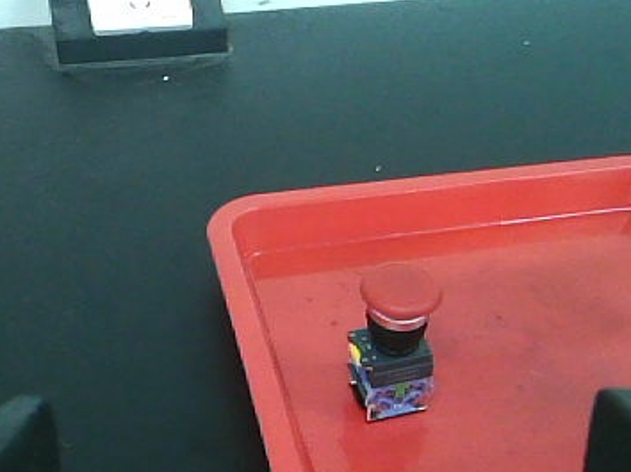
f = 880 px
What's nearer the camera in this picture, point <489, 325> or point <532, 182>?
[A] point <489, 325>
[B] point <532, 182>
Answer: A
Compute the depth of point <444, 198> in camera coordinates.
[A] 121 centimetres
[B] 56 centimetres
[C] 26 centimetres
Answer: B
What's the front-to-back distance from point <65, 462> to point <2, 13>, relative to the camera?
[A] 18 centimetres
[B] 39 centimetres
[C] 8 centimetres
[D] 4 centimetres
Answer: B
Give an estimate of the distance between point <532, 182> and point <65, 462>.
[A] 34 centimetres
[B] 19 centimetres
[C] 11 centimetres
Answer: A
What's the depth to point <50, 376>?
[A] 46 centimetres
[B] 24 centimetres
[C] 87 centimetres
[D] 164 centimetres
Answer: A
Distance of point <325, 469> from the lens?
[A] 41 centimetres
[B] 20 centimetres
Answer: A
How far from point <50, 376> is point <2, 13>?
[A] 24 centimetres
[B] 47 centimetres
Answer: B
